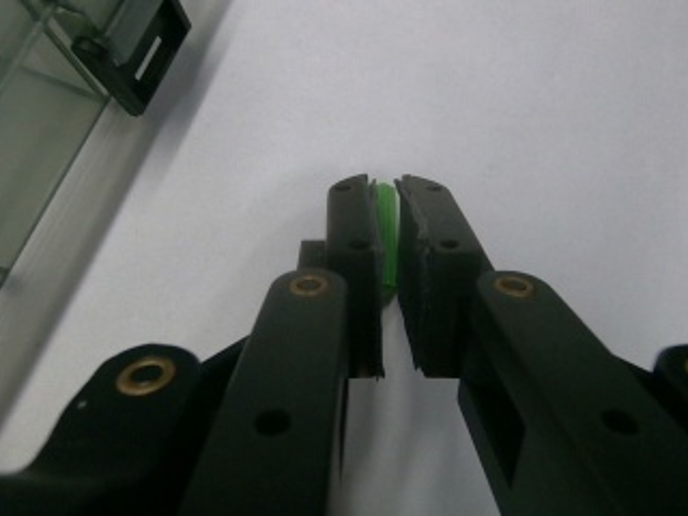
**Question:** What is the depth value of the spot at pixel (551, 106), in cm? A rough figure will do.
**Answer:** 12 cm

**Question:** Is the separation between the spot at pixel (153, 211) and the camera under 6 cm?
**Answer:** no

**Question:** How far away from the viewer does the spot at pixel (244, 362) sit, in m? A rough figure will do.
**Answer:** 0.06 m

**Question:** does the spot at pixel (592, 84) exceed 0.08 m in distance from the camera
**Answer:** yes

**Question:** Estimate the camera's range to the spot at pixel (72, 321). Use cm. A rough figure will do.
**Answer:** 10 cm

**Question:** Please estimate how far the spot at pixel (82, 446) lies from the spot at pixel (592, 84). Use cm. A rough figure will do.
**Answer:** 14 cm

